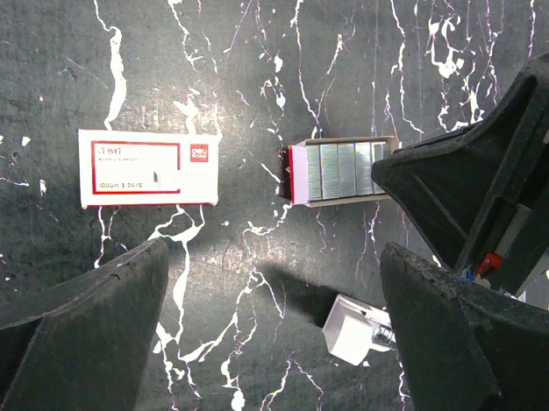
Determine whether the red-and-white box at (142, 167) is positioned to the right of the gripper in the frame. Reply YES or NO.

NO

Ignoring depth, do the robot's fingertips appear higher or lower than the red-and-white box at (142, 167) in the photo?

lower

